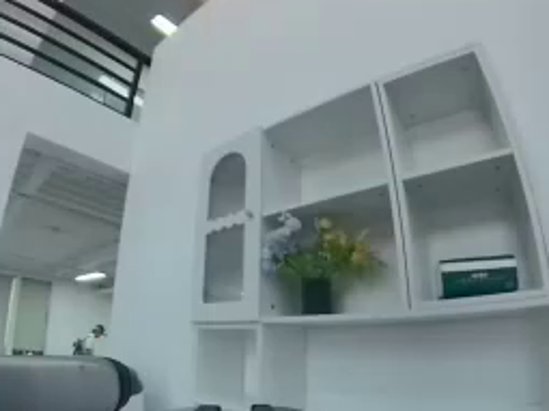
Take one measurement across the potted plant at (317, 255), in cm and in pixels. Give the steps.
Physical span ~ 26.6 cm
Endpoints: (280, 216), (341, 280)
Span in pixels = sqrt((341 - 280)**2 + (280 - 216)**2) = 88 px
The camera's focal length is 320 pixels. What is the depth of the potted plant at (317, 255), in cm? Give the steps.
Distance = focal length * physical span / span in pixels = 320 * 26.6 / 88 = 96.7 cm
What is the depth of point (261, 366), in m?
0.874
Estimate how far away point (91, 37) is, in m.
2.611
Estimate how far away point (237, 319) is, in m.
0.956
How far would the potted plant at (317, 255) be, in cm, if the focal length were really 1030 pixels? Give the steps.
Distance = focal length * physical span / span in pixels = 1030 * 26.6 / 88 = 311.3 cm
